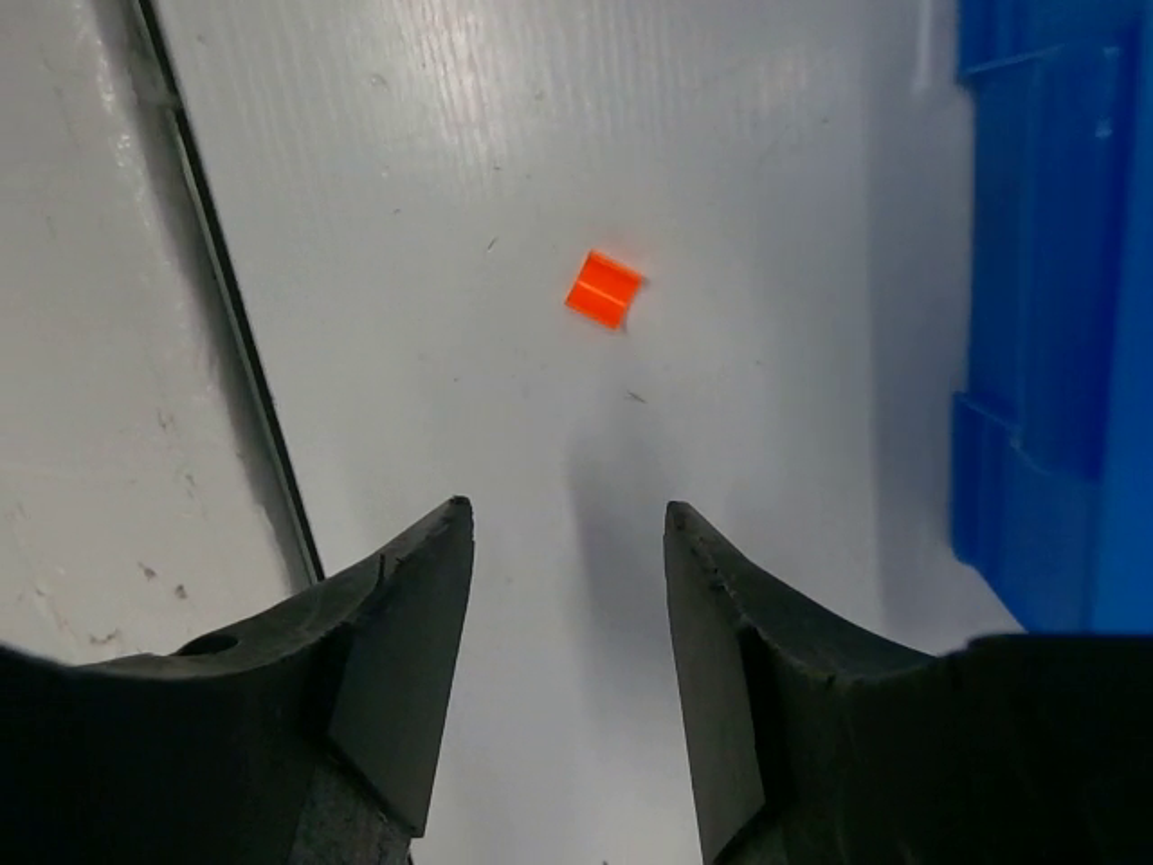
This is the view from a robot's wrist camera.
the orange lego or the bright blue four-compartment plastic tray in front ... the bright blue four-compartment plastic tray
